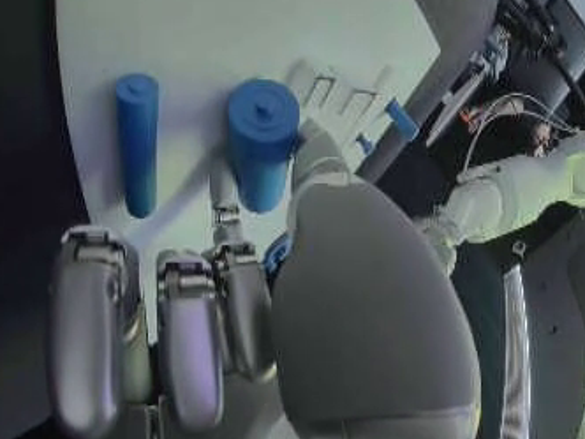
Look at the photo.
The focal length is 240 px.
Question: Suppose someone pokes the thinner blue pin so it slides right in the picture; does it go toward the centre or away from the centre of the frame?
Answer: Toward the centre.

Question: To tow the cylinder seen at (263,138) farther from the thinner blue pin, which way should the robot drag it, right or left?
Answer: Right.

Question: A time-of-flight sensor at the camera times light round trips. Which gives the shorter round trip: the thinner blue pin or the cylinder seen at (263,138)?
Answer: The thinner blue pin.

